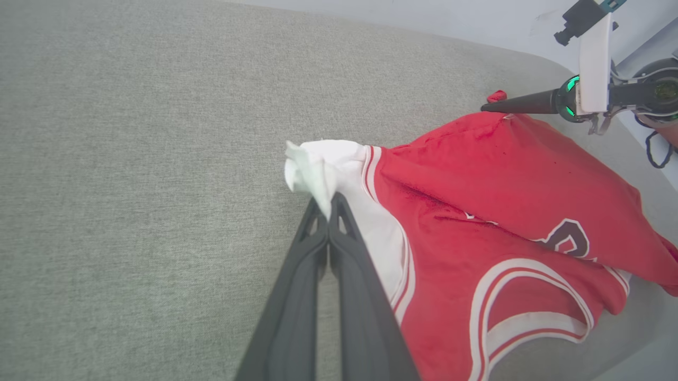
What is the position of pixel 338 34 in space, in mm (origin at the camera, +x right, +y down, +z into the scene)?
(-1, -200, 350)

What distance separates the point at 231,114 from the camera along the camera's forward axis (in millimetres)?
233

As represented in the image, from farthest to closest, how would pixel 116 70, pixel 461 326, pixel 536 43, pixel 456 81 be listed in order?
pixel 536 43
pixel 456 81
pixel 116 70
pixel 461 326

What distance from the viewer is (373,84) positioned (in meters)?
0.304

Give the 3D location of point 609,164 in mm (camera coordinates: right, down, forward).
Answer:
(401, -25, 367)

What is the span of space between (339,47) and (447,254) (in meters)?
0.276

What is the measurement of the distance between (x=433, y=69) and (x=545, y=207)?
225 millimetres

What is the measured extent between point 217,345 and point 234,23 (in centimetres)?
33.7

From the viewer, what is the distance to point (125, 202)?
0.576 ft

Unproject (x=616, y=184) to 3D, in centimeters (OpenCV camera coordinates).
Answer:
(32.2, 0.4, 28.5)

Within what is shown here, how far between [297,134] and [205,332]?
6.51 inches

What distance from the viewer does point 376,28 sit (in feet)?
1.255

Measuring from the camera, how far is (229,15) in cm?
32.1

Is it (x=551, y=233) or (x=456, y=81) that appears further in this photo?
(x=456, y=81)

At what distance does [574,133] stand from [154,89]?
54.1 centimetres

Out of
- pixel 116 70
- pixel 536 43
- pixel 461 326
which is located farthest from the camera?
pixel 536 43

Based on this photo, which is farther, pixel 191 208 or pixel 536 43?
pixel 536 43

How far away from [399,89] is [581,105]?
18.3 cm

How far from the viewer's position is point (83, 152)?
0.184 m

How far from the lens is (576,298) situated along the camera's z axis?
22.6 centimetres

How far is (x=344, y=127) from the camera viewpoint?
25.7 centimetres

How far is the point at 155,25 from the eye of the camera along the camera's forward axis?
0.279m
